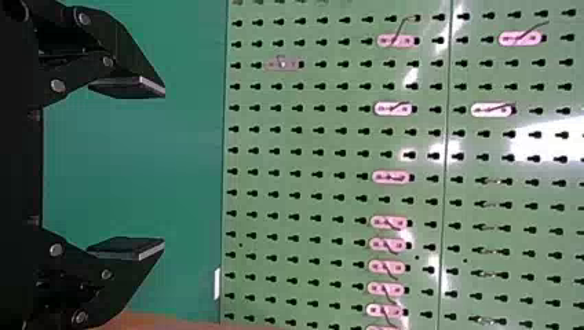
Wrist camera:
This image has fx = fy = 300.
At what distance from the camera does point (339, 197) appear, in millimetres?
727mm from the camera.

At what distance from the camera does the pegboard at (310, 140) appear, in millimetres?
700mm from the camera.

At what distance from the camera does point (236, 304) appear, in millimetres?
735mm from the camera.

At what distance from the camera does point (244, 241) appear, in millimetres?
725mm from the camera.

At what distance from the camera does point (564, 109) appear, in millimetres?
627mm from the camera.

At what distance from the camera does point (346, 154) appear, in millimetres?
687mm from the camera.

